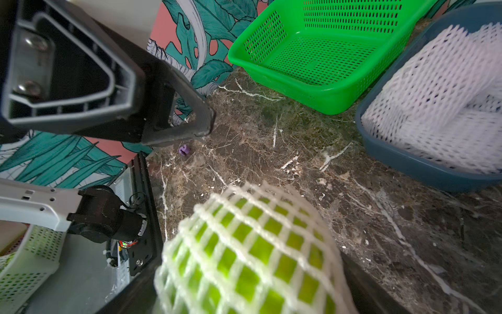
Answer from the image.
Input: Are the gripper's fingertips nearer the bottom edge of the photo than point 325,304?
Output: no
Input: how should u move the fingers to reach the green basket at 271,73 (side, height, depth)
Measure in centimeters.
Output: 4.1 cm right, 7.7 cm up and 31.2 cm forward
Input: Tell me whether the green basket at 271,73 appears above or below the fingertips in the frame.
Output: above
